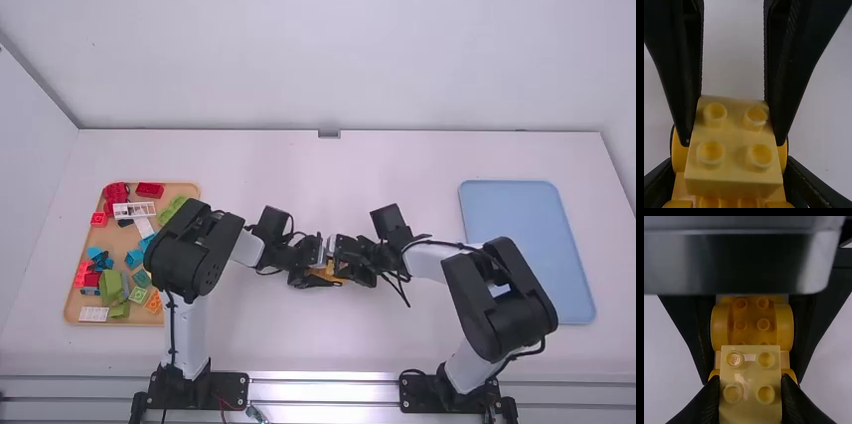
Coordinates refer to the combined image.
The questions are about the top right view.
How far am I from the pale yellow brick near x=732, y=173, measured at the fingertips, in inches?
about 1.4in

